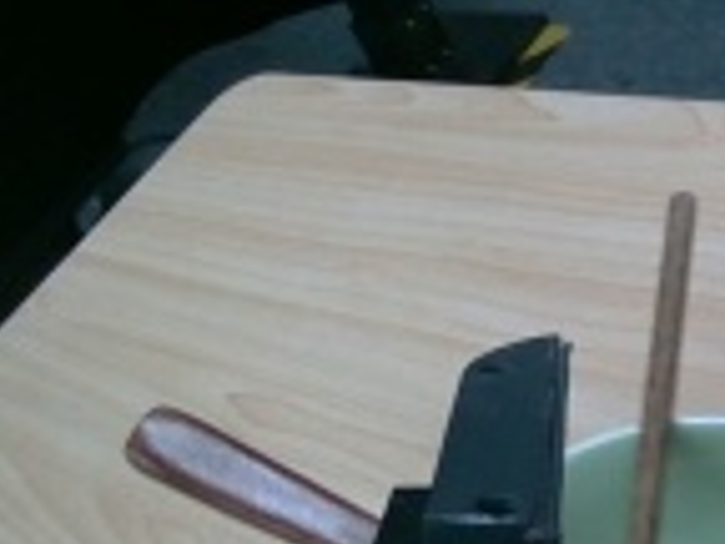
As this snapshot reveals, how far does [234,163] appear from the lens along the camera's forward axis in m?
0.551

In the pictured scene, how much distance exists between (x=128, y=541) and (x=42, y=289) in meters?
0.181

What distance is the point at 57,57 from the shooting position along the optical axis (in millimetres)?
1563

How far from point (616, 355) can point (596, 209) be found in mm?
75

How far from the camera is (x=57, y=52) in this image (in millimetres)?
1562

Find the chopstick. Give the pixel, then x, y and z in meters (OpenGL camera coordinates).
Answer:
[641,531], at (0.057, -0.053, -0.214)

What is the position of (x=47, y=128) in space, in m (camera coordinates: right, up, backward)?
(-0.403, 0.186, -1.580)

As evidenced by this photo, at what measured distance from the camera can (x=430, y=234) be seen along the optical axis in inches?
17.41

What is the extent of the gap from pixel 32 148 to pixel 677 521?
56.23 inches

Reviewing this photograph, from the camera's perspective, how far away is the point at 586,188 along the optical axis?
0.418 m

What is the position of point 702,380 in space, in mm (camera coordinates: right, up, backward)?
(106, -33, -327)

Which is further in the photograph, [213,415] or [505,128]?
[505,128]

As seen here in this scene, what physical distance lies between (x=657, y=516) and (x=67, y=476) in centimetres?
28.2

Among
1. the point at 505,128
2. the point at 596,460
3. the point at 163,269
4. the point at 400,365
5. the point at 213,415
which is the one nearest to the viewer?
the point at 596,460

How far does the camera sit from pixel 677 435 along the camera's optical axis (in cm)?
23.7

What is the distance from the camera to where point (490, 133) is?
47.3 cm

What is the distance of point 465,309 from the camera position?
40.2 cm

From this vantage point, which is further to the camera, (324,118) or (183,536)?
(324,118)
